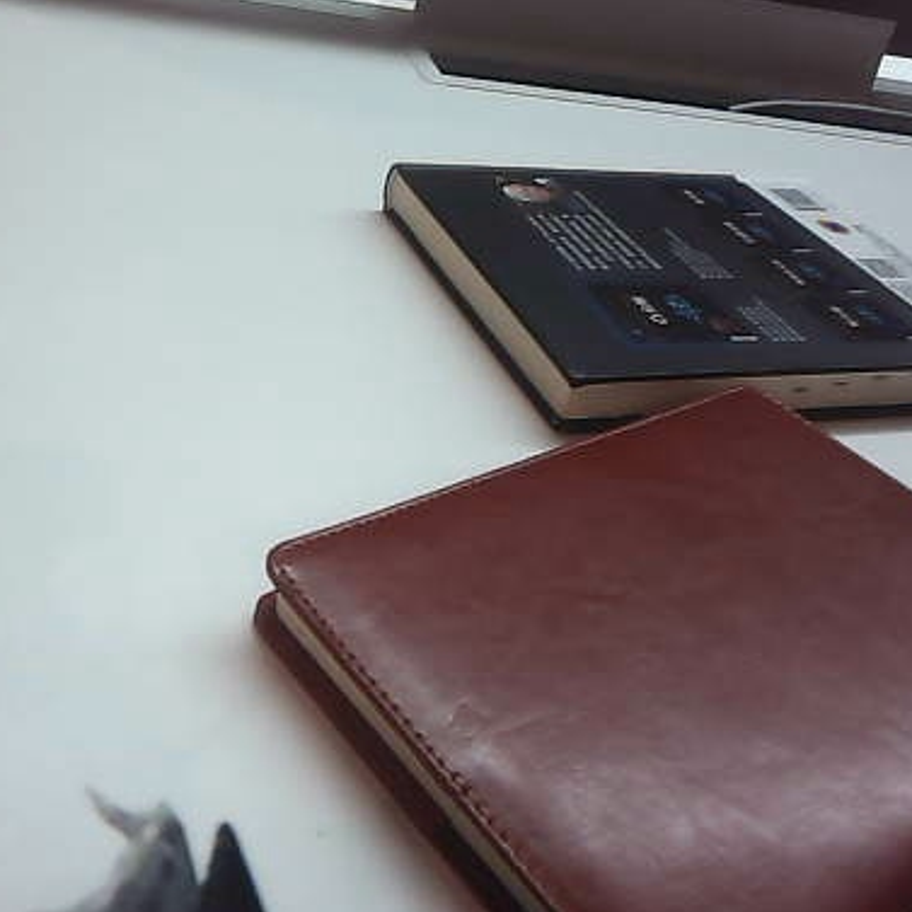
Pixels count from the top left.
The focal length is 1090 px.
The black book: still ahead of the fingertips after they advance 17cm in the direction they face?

Yep.

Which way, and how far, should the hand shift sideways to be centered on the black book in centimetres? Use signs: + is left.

-14.1

